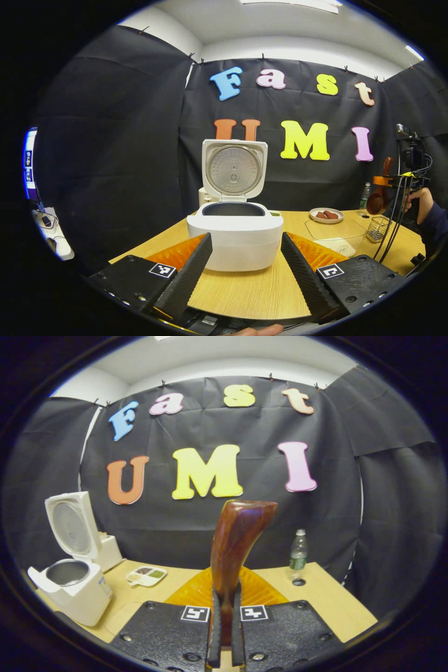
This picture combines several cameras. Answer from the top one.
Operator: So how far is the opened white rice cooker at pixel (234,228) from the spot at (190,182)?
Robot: Estimated: 78 cm.
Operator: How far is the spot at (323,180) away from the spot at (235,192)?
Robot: I get 62 cm.
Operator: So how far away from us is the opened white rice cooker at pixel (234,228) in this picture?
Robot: It's 26 cm away.
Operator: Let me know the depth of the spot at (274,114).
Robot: About 86 cm from the camera.
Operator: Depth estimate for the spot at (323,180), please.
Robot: Its depth is about 77 cm.
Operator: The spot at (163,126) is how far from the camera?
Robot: Roughly 87 cm from the viewpoint.
